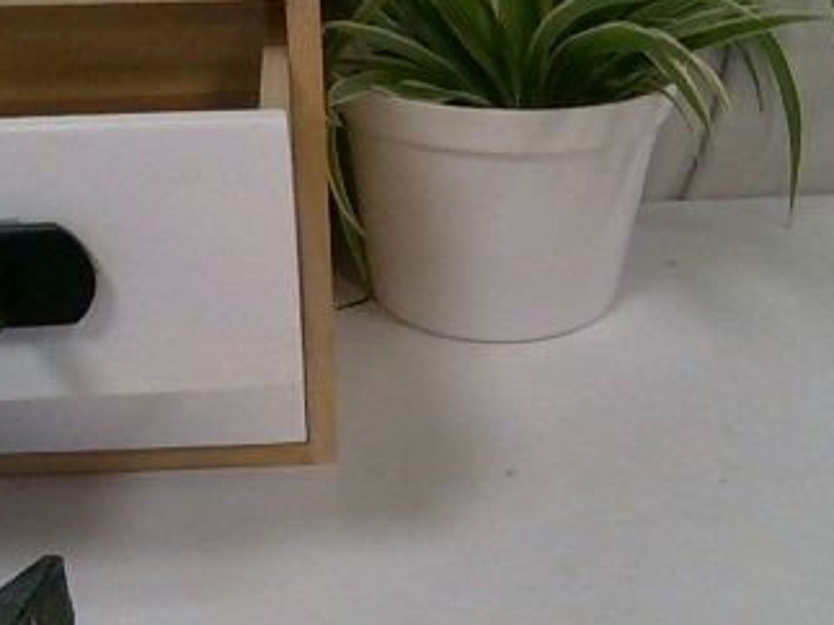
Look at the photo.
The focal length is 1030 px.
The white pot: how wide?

14.0 cm

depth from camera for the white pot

48.8 cm

